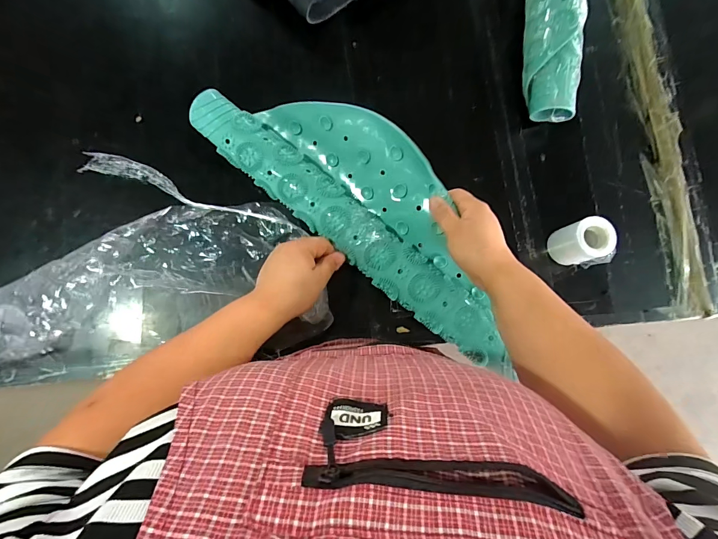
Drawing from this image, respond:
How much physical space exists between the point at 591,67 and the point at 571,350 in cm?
52.0

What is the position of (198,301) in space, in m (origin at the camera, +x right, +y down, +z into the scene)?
(-0.209, 0.042, 0.468)

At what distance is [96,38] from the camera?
0.517 metres

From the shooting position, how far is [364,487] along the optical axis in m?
0.164

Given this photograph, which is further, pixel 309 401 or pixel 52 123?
pixel 52 123

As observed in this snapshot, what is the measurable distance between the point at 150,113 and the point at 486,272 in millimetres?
509

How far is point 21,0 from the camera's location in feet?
1.716

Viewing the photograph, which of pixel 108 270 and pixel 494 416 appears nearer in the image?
pixel 494 416

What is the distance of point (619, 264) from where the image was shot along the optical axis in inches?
21.30

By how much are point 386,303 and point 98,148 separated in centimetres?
45.8

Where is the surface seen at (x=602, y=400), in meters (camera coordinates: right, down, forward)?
(0.209, 0.113, 0.308)

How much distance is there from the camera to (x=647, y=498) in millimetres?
208

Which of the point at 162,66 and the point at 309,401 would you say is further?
the point at 162,66

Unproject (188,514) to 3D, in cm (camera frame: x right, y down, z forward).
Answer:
(-7.5, 10.7, 15.8)

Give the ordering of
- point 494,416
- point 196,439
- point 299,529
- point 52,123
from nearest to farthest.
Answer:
point 299,529 → point 196,439 → point 494,416 → point 52,123

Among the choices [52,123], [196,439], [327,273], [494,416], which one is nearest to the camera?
[196,439]

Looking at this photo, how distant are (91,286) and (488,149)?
0.592m

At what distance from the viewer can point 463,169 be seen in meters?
0.552

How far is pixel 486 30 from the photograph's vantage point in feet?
1.932

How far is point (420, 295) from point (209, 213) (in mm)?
304

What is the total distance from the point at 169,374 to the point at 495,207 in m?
0.477

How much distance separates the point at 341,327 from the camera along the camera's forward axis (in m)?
0.483

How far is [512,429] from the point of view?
21.0 cm
